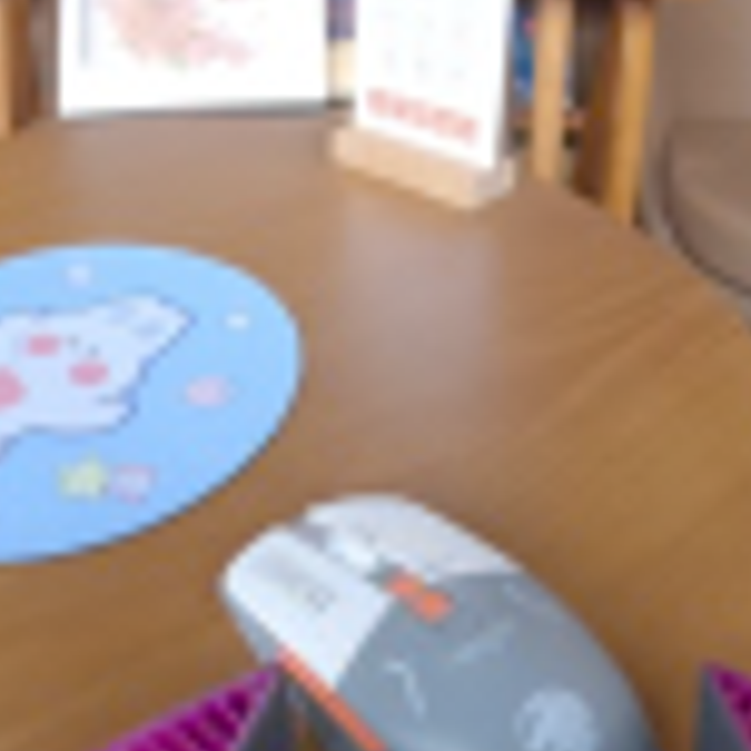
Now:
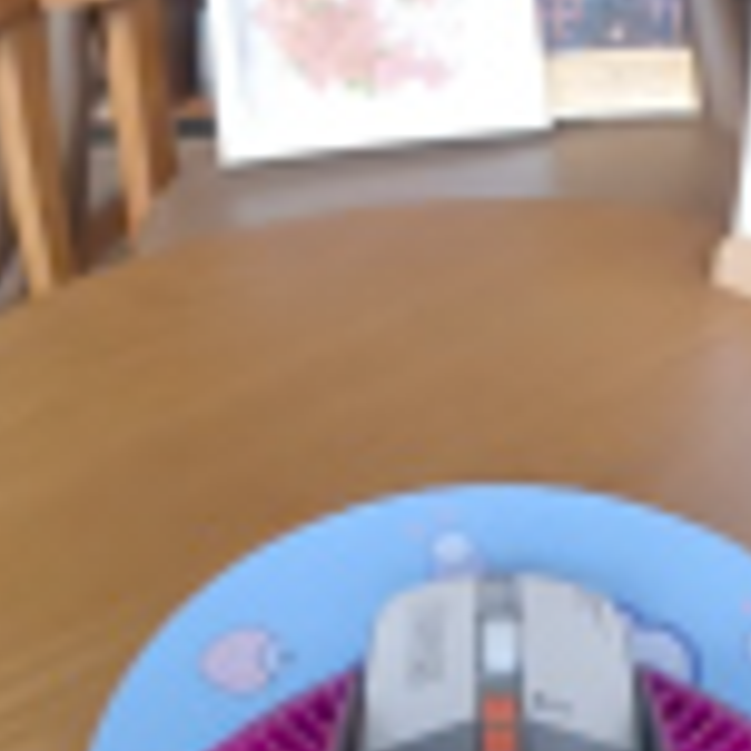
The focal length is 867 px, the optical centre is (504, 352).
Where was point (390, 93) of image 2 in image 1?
[199, 68]
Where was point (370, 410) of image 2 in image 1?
[68, 215]
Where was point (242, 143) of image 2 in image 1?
[76, 100]
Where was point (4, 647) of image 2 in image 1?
out of view
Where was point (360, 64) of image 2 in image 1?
[178, 43]
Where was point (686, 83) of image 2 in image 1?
hidden
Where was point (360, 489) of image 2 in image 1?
[44, 248]
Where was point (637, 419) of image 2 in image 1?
[229, 222]
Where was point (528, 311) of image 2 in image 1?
[195, 172]
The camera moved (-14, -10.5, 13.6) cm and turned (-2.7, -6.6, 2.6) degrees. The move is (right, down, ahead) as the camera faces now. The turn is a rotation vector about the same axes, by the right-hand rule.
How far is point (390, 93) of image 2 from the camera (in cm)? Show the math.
Same point in image 1: (199, 68)
Lens distortion: too large to triangulate
Estimated depth ≈ 72.2 cm
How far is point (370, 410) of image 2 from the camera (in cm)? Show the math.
Same point in image 1: (68, 215)
Lens distortion: too large to triangulate
Estimated depth ≈ 30.3 cm
